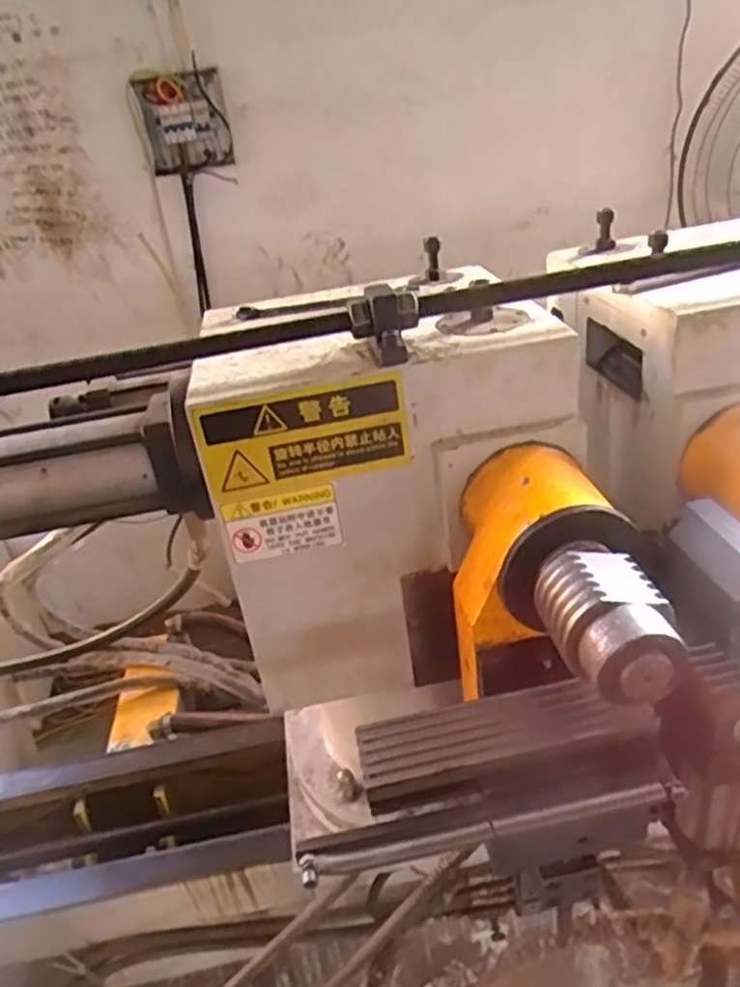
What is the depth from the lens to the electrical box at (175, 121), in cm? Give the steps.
Edge pixels: (173, 73), (193, 173)
True span parallel to the image plane ≈ 23.1 cm
Span in the image = √((193 - 173)² + (173 - 73)²) = 102 px
Focal length ≈ 710 px
Distance from the camera = focal length · true span / span in the image = 710 · 23.1 / 102 = 160.8 cm
